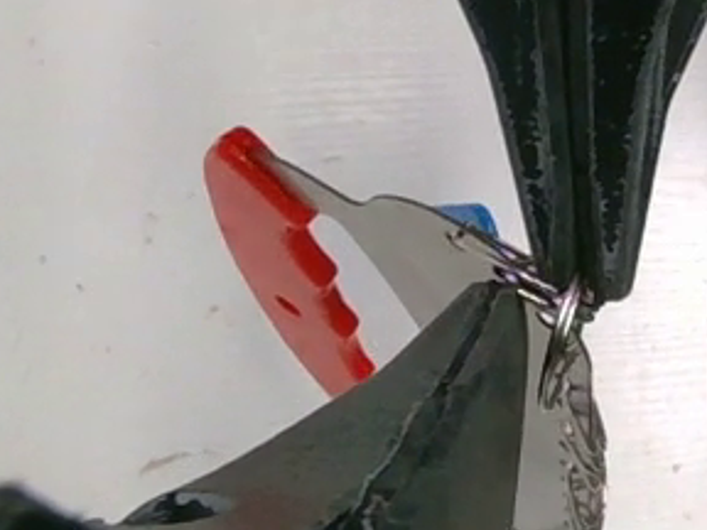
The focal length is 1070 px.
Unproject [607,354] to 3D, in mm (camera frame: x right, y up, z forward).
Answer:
(101, -37, 422)

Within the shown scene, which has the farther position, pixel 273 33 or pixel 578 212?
pixel 273 33

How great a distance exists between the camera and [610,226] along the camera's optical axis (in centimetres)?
13.4

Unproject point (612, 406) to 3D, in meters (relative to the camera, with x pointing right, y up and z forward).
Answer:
(0.102, -0.057, 0.419)

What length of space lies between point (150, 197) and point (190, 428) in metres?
0.087

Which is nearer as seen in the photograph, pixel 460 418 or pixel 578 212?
pixel 460 418

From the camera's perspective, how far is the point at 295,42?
0.443 m

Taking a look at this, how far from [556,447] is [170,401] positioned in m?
0.264

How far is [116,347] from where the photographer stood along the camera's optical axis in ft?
1.387

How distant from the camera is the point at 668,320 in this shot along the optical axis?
0.425 metres

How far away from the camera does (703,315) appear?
425 mm

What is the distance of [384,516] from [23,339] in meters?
0.367

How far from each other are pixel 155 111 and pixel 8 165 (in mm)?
54

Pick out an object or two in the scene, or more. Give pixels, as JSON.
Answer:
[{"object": "red band", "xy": [285, 276]}, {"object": "chain", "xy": [570, 464]}]

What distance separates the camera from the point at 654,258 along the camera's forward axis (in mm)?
429

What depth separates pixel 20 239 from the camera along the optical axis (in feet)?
1.408

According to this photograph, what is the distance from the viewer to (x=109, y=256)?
0.428m
